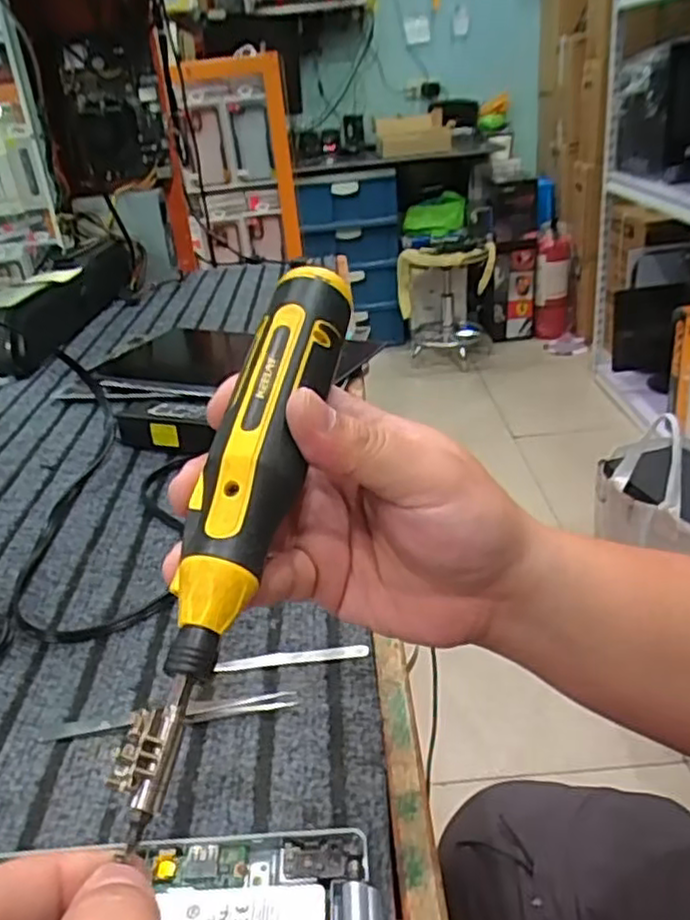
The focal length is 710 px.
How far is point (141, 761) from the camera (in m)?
0.203
